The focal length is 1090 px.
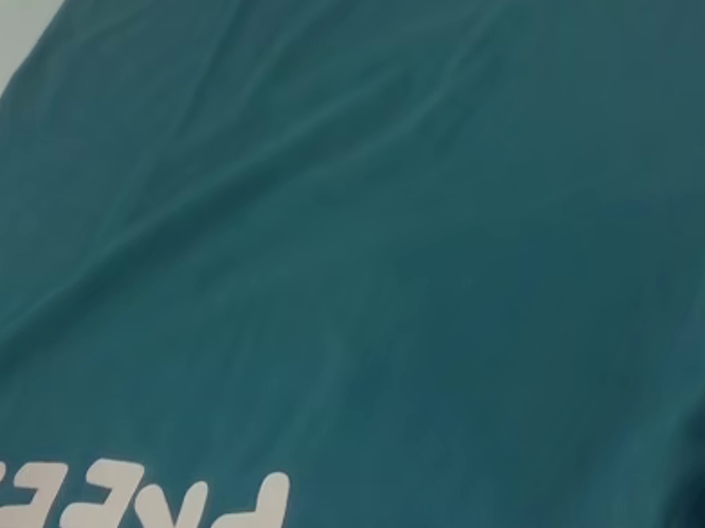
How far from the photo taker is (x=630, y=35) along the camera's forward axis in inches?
18.23

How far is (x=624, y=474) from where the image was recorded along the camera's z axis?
0.33 m

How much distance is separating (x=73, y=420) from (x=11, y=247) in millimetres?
158

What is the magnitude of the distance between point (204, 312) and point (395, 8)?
19.4 cm

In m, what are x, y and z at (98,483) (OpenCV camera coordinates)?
(-0.104, 0.090, 0.444)

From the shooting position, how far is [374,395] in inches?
15.85

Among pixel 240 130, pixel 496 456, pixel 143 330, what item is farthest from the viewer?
pixel 240 130

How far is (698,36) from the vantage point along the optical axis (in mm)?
442

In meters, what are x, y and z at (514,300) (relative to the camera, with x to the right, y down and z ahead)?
(0.059, 0.013, 0.400)

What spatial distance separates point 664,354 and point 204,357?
0.20 m

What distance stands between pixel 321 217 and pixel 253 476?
129mm

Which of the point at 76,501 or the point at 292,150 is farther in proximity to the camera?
the point at 292,150

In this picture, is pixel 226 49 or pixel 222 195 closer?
pixel 222 195

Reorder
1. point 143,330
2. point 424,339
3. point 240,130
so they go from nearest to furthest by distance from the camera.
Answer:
point 424,339 → point 143,330 → point 240,130

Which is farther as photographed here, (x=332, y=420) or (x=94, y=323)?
(x=94, y=323)

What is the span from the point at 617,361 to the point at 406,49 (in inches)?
9.03

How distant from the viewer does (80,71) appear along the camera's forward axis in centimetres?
69.6

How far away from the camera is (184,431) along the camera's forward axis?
440 millimetres

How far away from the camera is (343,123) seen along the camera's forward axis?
52.2cm

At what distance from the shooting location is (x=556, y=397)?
1.193 feet

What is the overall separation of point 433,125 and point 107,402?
0.19m

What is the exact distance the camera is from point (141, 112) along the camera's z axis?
2.049ft

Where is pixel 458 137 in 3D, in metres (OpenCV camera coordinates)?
(0.046, -0.055, 0.474)
